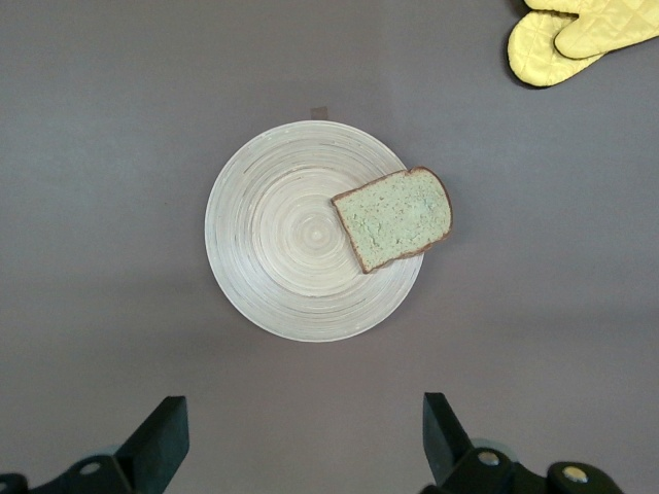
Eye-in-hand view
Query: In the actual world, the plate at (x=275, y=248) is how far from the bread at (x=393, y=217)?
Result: 17.2cm.
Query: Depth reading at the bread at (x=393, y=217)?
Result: 52.5cm.
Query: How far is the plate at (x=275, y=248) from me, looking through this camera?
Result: 56.8cm.
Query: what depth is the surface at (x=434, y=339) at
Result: 59.5cm.
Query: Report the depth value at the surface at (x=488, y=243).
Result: 57.5cm.
